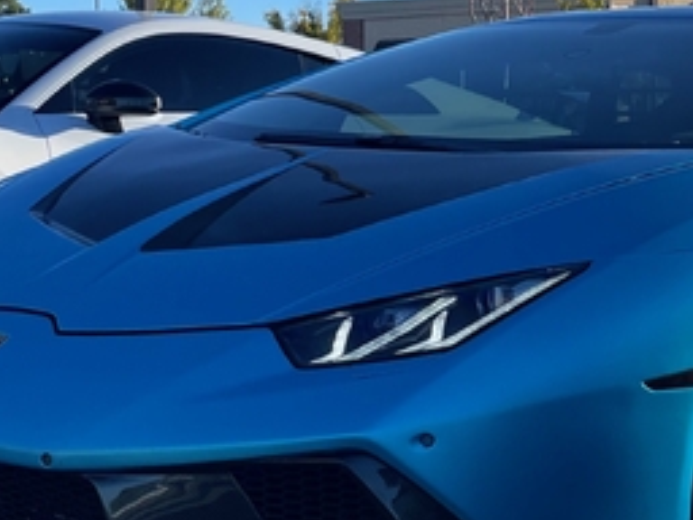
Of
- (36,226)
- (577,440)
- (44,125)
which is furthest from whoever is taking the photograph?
(44,125)

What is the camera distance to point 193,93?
22.6 ft

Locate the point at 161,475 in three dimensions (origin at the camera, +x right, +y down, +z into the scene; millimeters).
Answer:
(-271, 316, 2733)

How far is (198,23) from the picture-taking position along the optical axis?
23.2 feet

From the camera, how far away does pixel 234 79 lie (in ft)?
23.1

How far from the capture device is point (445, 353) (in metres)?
2.76

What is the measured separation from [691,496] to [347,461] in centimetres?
62

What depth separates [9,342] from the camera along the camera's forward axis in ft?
9.90

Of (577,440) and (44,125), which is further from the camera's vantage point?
(44,125)

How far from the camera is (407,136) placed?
12.4 feet

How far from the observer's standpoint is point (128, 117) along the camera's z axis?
669 centimetres

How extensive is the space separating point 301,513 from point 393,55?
6.69 feet

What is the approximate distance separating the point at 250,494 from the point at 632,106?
1391 millimetres

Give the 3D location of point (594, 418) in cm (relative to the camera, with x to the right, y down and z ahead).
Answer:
(38, 24, 280)

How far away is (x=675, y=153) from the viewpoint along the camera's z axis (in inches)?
134

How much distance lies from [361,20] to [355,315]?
42278 millimetres

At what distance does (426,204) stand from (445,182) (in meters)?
0.13

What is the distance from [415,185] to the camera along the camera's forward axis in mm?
3291

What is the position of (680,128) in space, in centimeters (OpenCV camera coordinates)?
(65, -26, 358)

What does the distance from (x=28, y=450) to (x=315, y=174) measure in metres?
0.94

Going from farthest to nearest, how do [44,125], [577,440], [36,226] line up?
[44,125] > [36,226] > [577,440]
